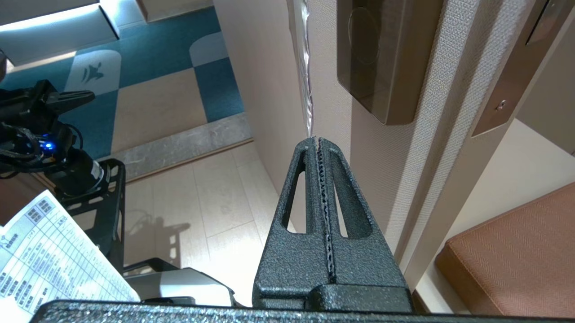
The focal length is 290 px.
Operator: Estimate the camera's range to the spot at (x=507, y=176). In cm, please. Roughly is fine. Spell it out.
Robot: Sixty-four centimetres
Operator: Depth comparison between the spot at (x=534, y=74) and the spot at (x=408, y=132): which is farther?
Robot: The spot at (x=408, y=132)
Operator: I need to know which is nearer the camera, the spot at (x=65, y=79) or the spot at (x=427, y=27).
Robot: The spot at (x=427, y=27)
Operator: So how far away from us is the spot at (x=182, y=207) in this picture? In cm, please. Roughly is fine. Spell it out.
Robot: One hundred twenty-eight centimetres
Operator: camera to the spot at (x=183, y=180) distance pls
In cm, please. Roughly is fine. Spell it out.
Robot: One hundred thirty-nine centimetres
